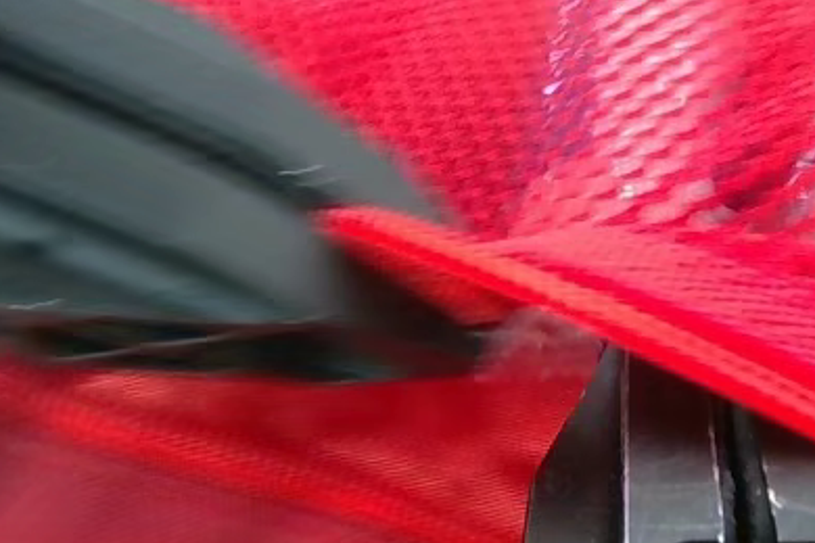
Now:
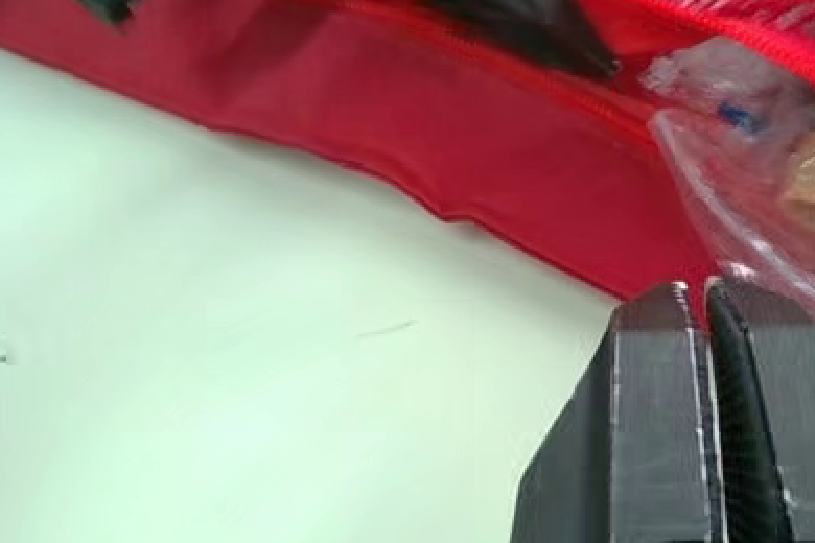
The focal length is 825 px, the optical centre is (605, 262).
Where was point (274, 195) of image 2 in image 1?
out of view
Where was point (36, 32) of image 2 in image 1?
out of view
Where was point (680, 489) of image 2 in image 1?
on the gripper
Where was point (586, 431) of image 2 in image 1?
on the gripper
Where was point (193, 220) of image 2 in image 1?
out of view
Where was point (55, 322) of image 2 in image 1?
out of view
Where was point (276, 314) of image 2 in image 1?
out of view
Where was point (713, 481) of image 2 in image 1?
on the gripper
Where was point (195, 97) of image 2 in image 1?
out of view
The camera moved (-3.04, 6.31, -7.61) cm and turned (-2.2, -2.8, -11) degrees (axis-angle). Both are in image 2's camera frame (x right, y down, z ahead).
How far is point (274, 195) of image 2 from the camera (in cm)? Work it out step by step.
Same point in image 1: out of view, so can't triangulate
Depth by eye ≈ 18.2 cm
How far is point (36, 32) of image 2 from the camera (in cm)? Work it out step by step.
Same point in image 1: out of view, so can't triangulate
Depth by eye ≈ 20.7 cm
